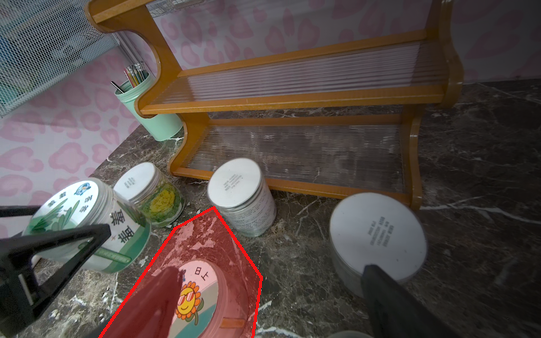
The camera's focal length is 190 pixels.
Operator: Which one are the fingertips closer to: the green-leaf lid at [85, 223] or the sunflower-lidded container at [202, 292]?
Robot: The sunflower-lidded container.
